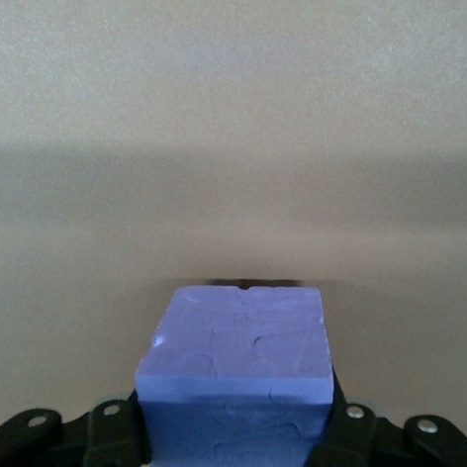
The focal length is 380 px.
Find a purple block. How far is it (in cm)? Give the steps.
Location: (235, 378)
Edge pixels: (137, 380), (332, 380)
Apparent span = 332 − 137 = 195 px
Actual span ≈ 5.6 cm
Depth = focal length × actual span ÷ apparent span = 380 × 5.6 ÷ 195 = 10.9 cm
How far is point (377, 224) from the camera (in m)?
0.17
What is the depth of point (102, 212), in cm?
16.5
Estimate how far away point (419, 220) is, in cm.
16.7
